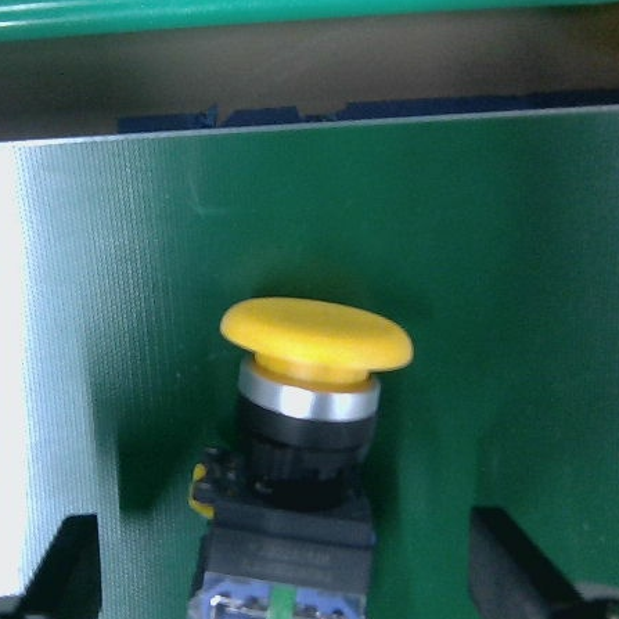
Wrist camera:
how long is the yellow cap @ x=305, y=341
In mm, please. ~41mm.
